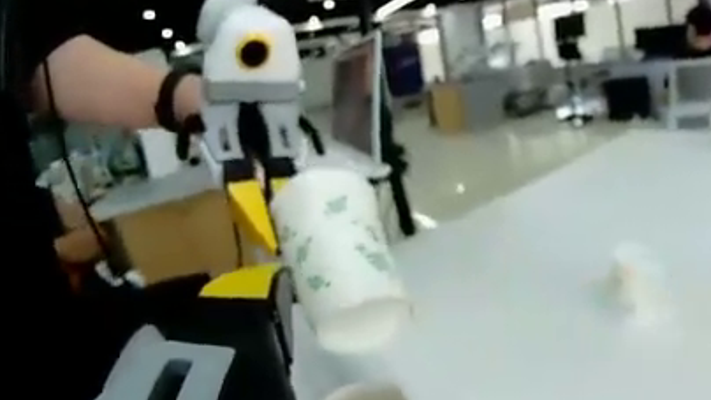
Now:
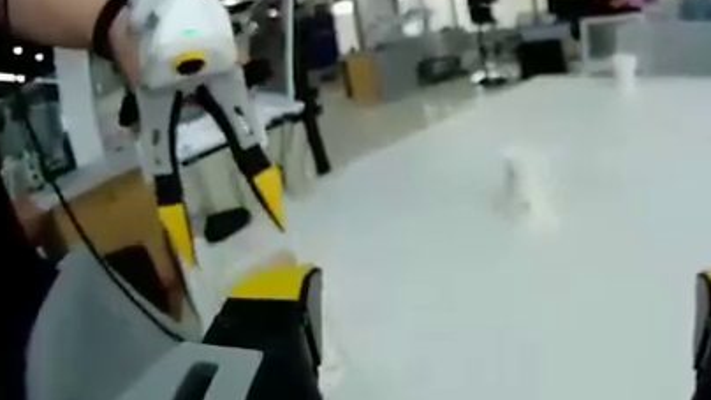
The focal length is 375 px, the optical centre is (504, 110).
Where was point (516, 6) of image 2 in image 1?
[603, 40]
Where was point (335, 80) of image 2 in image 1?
[419, 107]
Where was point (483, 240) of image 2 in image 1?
[578, 338]
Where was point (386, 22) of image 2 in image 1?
[472, 54]
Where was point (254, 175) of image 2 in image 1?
moved
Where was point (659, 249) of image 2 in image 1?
out of view
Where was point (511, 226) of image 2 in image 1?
[608, 323]
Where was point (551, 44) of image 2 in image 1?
[639, 82]
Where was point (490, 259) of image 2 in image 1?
[585, 362]
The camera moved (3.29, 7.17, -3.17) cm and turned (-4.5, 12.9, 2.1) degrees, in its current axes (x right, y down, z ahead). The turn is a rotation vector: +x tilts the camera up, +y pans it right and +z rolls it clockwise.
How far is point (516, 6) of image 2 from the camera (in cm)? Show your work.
In image 1: (603, 40)
Lens distortion: small
With the camera's turn undone = (603, 40) rotated by (4.5, -12.9, -2.1) degrees = (514, 10)
Disparity in y = 10 − 6 = 4 px, too small to triangulate
Depth ≈ 541.8 cm
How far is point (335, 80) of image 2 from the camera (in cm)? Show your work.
In image 1: (419, 107)
Lens distortion: too large to triangulate
Depth ≈ 527.9 cm
